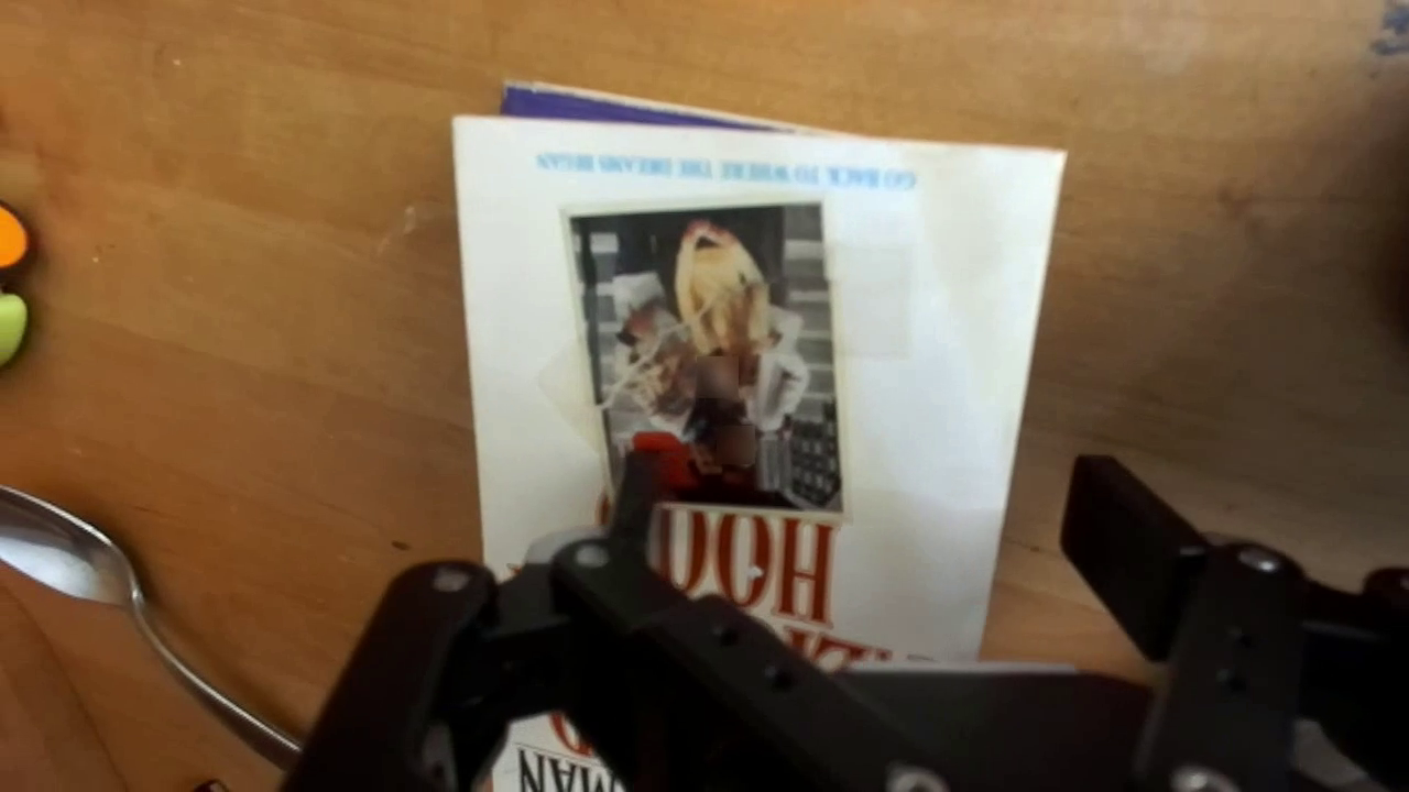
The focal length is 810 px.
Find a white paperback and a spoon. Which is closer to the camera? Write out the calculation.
White paperback: at (755, 293), depth ≈ 14.1 cm
Spoon: at (56, 548), depth ≈ 28.4 cm
Depths: 14.1 < 28.4
Closer: white paperback
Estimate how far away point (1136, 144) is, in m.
0.157
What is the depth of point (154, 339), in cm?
25.8
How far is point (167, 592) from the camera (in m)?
0.294
